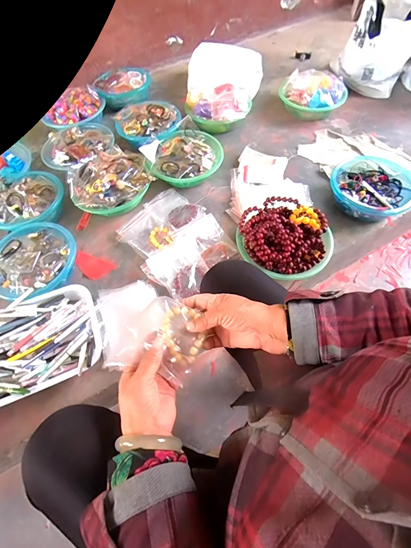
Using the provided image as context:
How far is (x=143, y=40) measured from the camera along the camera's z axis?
48.06 inches

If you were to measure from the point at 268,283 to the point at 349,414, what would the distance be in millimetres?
296

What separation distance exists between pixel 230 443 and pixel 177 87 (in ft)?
4.587

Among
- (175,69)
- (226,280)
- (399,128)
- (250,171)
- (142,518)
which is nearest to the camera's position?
(142,518)

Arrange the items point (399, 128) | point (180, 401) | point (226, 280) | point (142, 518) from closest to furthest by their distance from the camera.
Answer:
point (142, 518), point (226, 280), point (180, 401), point (399, 128)

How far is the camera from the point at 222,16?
132.7cm

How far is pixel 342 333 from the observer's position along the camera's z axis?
12.75 inches

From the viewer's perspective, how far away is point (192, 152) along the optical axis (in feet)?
2.889

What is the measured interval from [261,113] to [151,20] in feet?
2.116

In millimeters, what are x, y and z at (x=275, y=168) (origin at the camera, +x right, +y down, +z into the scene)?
(228, -342, 906)

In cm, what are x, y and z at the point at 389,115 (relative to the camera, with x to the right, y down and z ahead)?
(70.4, -60.8, 106.7)

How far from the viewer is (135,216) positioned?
831mm

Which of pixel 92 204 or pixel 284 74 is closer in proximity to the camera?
pixel 92 204

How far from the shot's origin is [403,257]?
3.146ft

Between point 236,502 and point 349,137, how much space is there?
3.698 feet

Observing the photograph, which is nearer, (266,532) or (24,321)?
(266,532)

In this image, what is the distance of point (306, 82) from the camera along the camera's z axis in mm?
1015

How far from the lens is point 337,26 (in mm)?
1498

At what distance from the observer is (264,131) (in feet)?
3.402

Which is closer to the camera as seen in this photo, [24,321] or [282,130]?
[24,321]

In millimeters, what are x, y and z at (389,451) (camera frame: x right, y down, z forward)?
(112, 108, 169)

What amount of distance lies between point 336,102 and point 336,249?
599 millimetres

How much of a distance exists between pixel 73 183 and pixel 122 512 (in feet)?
2.597
